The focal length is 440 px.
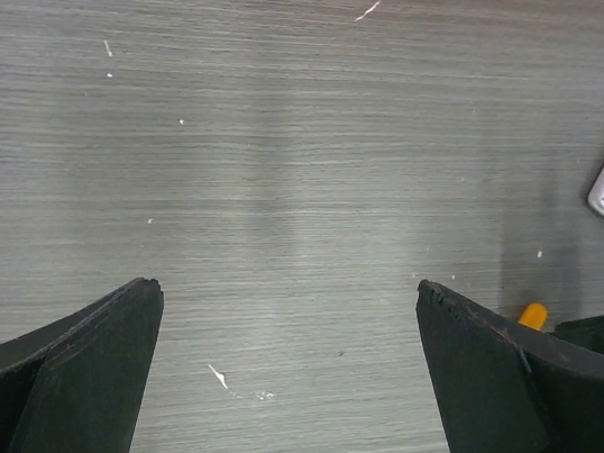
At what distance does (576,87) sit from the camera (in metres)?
0.362

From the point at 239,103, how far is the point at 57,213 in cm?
14.5

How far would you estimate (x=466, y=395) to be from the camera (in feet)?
0.353

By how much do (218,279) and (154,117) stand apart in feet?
0.399

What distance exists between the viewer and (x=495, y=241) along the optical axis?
0.359 meters

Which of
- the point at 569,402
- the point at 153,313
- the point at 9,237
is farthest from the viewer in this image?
the point at 9,237

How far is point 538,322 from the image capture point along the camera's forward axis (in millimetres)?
360

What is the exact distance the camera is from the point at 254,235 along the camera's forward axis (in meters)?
0.322

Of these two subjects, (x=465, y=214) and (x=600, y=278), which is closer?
(x=465, y=214)

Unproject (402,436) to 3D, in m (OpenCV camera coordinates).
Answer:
(0.082, 0.173, 0.357)

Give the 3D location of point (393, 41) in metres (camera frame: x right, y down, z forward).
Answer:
(0.068, -0.138, 0.331)

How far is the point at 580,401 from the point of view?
6.5cm

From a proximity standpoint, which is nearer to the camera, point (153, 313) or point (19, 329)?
point (153, 313)

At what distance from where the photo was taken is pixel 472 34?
342 millimetres

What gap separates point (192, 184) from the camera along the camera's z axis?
0.312 meters

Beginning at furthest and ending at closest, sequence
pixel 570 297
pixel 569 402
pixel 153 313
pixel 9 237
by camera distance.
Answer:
pixel 570 297 > pixel 9 237 > pixel 153 313 > pixel 569 402

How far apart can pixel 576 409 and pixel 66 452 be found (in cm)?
9.3

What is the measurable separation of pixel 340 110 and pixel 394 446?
272 mm

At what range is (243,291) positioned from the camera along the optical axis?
1.062 feet

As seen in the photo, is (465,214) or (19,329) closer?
(19,329)

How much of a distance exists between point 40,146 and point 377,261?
25.1 centimetres

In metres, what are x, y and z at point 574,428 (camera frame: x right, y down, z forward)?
(0.042, 0.031, 0.066)

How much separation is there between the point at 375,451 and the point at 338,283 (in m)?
0.144
